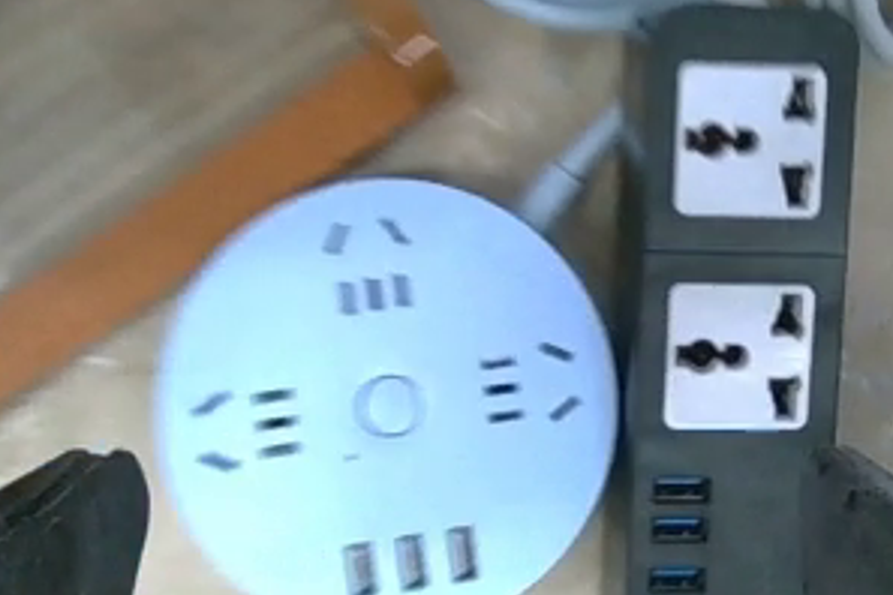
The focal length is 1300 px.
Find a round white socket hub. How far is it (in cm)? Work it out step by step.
Location: (386, 404)
Edge pixels: (182, 510), (591, 306)
Apparent span = √((591 - 182)² + (510 - 306)²) = 457 px
Real span ≈ 10.7 cm
Depth = focal length · real span / apparent span = 1300 · 10.7 / 457 = 30.4 cm
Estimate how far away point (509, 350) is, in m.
0.310
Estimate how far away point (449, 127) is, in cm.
34.2
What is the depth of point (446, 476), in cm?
30.6
